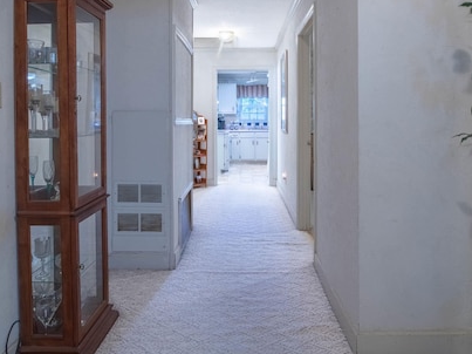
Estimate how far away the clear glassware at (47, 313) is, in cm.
175.8
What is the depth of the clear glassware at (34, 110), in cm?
172.1
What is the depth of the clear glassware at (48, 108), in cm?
172.7
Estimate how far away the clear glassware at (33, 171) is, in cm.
172.3
